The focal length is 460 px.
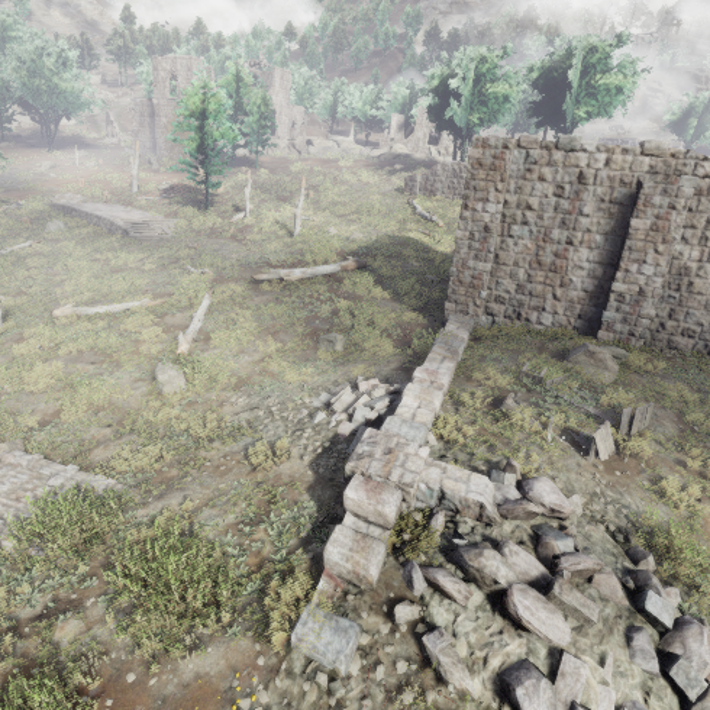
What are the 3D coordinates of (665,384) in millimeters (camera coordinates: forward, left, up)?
(13325, -8662, -767)

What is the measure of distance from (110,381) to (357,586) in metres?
9.81

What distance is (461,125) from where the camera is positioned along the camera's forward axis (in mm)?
39070

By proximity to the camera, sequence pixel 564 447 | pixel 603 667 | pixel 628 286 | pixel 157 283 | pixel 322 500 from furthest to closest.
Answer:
pixel 157 283 > pixel 628 286 > pixel 564 447 > pixel 322 500 > pixel 603 667

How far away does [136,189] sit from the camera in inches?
1594

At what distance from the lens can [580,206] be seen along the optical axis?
14.5 meters

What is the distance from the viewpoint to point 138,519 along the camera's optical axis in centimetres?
885

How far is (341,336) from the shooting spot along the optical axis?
15.7m

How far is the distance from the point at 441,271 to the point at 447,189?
16.9 m

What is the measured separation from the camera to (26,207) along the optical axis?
3603 centimetres

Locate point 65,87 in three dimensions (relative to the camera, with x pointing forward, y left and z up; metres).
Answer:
(53.88, 35.88, 33.23)

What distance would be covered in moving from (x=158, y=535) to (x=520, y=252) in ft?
44.2

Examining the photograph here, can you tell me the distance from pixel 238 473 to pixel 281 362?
5.69 metres

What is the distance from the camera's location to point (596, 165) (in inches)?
547

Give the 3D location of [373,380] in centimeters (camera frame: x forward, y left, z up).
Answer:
(1273, -48, -64)

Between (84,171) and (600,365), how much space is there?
54376 mm

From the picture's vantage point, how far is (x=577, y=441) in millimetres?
10868

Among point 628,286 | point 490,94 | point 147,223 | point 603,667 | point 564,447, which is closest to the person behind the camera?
point 603,667

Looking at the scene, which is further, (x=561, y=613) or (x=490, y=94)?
(x=490, y=94)

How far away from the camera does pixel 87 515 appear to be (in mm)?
8438

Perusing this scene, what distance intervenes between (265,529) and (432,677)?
355cm

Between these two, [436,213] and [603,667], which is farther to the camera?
[436,213]

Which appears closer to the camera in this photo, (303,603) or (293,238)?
(303,603)
